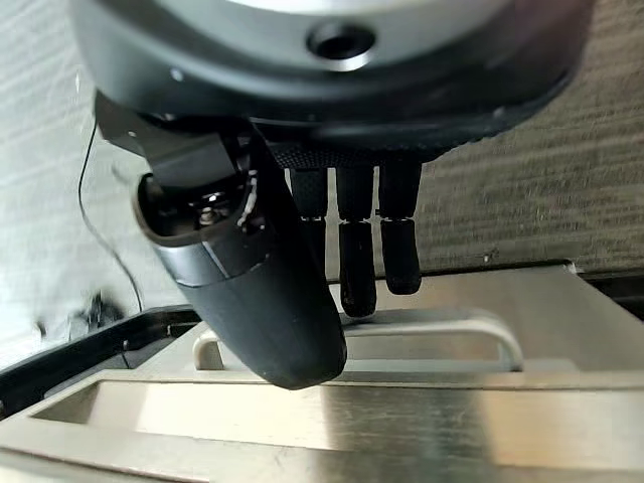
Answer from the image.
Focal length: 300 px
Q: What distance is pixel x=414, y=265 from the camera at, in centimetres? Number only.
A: 15.2
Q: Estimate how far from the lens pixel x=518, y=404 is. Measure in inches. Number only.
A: 3.9
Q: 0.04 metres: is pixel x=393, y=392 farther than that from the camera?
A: yes
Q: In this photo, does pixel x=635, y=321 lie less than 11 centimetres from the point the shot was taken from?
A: no
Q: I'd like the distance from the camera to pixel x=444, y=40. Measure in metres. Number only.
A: 0.045
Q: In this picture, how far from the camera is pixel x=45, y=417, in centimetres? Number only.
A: 14.8
